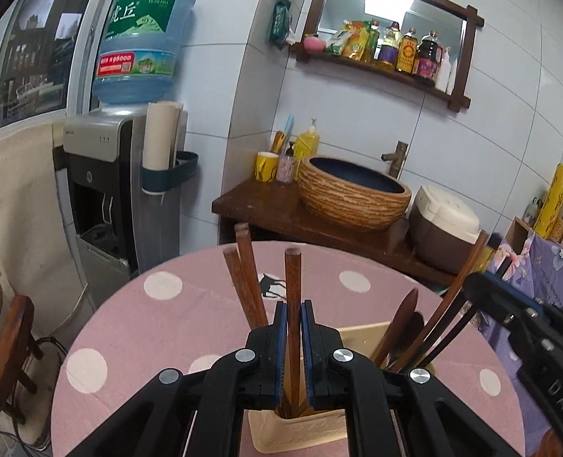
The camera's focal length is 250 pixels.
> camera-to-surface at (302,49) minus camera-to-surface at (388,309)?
352 mm
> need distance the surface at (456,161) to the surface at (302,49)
797 mm
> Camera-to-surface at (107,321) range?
288 mm
